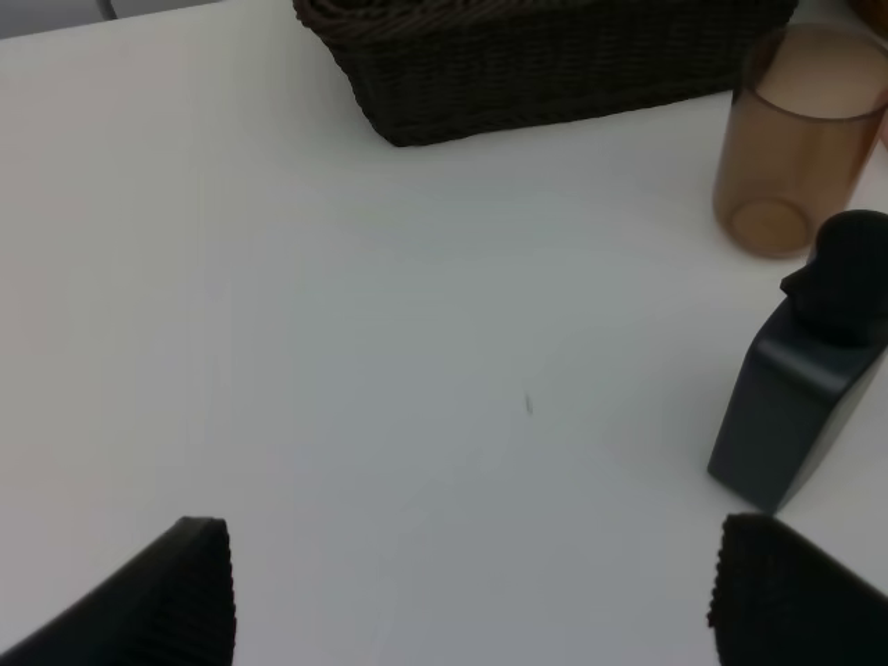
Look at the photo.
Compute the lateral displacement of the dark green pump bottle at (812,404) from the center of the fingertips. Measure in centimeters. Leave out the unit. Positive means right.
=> 11.7
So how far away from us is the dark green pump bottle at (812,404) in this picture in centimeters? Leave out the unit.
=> 28.2
